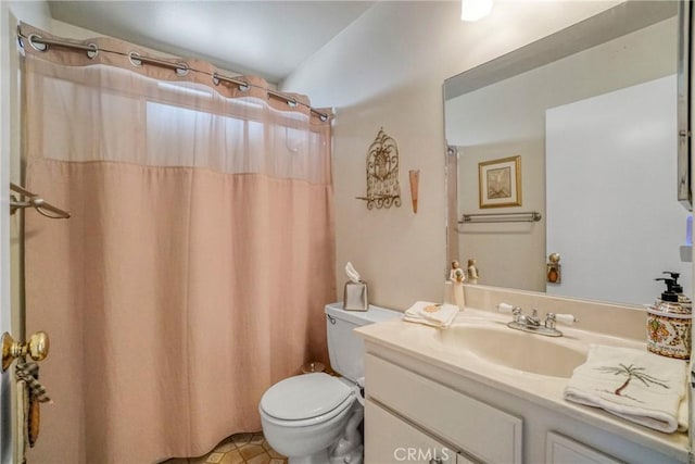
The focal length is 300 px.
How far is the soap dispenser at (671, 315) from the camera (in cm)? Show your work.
Edges: (670, 271), (668, 357)
Physical size ≈ 22.5 cm
Size in the image = √((670 - 668)² + (357 - 271)²) = 86 px
Depth = focal length × physical size / size in the image = 300 × 22.5 / 86 = 78.5 cm
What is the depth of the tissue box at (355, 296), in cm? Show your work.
Edges: (356, 281), (356, 311)
Physical size ≈ 16.8 cm
Size in the image = 311 - 281 = 30 px
Depth = focal length × physical size / size in the image = 300 × 16.8 / 30 = 168.0 cm
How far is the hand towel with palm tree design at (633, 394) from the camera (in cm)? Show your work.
Edges: (568, 380), (686, 412)
Physical size ≈ 26.0 cm
Size in the image = √((686 - 568)² + (412 - 380)²) = 122 px
Depth = focal length × physical size / size in the image = 300 × 26.0 / 122 = 63.9 cm
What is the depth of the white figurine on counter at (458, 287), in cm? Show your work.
Edges: (457, 261), (457, 306)
Physical size ≈ 19.5 cm
Size in the image = 306 - 261 = 45 px
Depth = focal length × physical size / size in the image = 300 × 19.5 / 45 = 130.0 cm
